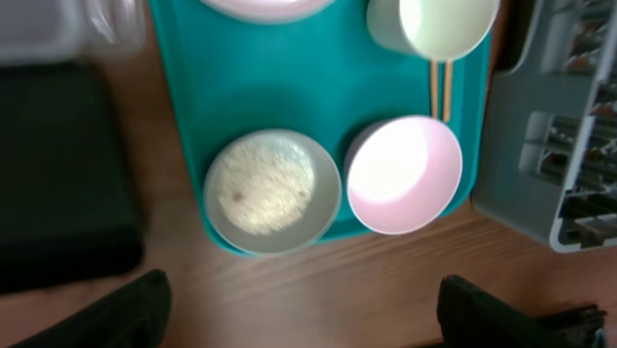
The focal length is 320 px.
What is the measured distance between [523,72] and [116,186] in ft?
1.334

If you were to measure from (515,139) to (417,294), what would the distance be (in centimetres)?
23.4

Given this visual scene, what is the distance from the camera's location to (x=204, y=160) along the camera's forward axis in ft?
0.999

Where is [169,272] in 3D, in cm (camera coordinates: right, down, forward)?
(-14.8, 10.5, 34.2)

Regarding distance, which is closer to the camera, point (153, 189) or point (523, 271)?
point (153, 189)

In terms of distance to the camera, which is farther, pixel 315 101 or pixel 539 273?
pixel 539 273

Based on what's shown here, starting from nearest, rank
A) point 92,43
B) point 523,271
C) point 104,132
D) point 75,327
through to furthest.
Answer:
point 75,327 < point 92,43 < point 104,132 < point 523,271

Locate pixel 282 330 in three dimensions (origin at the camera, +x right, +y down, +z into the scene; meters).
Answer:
(-0.033, 0.197, 0.404)

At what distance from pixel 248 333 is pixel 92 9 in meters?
0.368

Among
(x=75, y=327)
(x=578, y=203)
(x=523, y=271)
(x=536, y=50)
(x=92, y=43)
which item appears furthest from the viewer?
(x=523, y=271)

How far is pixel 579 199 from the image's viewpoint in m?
0.399

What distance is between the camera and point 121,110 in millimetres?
278

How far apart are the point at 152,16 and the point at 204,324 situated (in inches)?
12.84

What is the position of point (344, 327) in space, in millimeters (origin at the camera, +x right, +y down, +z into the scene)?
(47, 203, 425)

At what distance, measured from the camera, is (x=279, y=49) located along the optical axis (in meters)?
0.287

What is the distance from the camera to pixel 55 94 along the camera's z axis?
0.856ft

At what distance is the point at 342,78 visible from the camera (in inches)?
12.14

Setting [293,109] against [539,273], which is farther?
[539,273]

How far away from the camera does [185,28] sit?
26.6 centimetres

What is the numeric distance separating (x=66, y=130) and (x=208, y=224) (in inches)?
5.73

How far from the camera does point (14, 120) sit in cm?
26.1

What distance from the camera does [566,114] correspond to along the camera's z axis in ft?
0.924
